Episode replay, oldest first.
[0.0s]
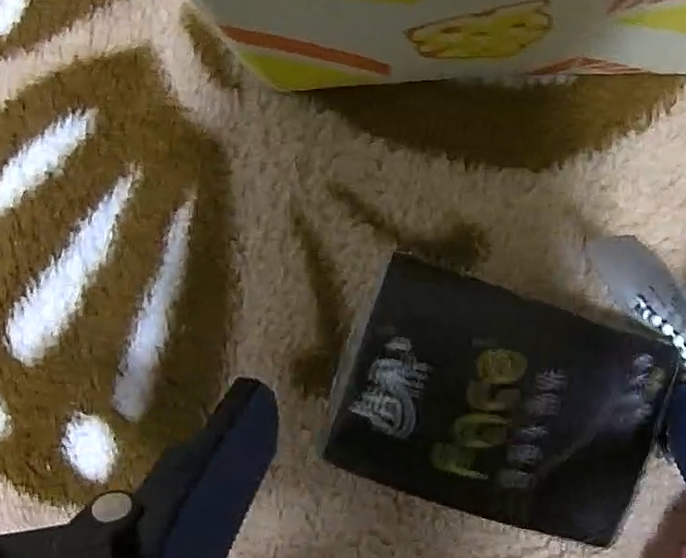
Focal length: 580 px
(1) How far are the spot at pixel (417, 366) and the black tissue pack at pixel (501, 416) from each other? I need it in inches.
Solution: 0.7 in
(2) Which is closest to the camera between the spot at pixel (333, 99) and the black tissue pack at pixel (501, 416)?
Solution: the black tissue pack at pixel (501, 416)
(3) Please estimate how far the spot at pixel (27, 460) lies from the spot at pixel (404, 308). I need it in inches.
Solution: 4.8 in
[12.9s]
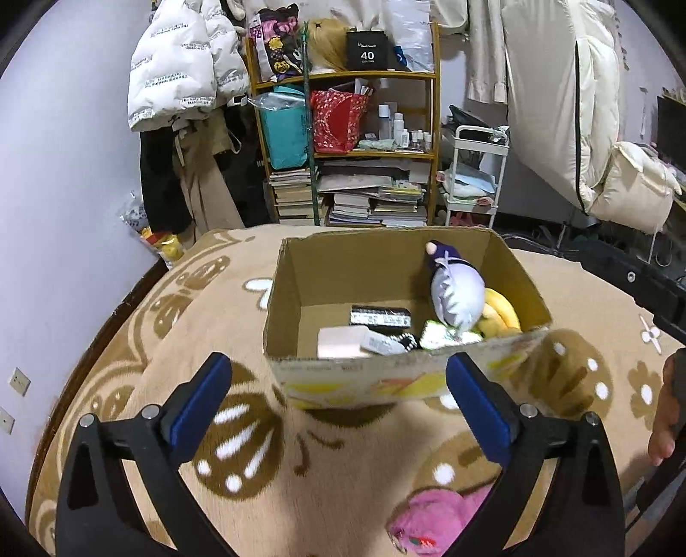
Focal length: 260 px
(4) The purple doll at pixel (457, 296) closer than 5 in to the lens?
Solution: no
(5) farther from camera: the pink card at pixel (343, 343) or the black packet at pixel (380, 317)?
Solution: the black packet
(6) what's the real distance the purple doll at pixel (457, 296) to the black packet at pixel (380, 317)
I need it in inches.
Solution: 3.8 in
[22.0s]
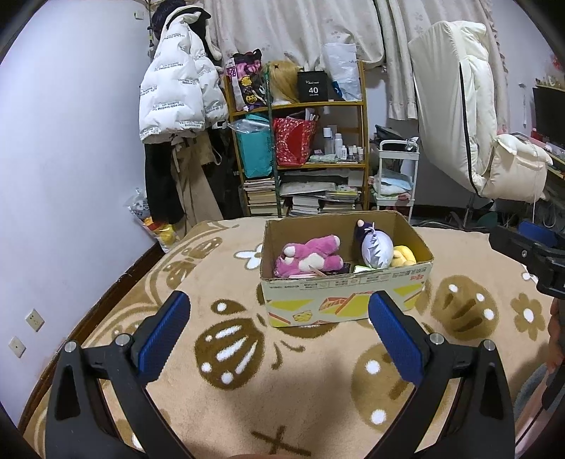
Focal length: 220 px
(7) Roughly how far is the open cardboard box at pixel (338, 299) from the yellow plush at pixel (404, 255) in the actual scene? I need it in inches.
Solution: 4.9 in
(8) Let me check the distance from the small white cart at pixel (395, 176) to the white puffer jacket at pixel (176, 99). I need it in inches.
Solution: 43.1 in
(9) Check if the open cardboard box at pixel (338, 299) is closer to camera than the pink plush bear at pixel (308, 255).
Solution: yes
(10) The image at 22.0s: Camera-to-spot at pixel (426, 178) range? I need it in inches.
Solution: 47.2 in
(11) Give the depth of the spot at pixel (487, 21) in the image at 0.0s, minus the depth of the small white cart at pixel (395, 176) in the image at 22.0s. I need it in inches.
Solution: -35.0 in
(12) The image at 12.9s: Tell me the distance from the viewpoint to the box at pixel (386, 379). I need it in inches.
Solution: 7.9 in
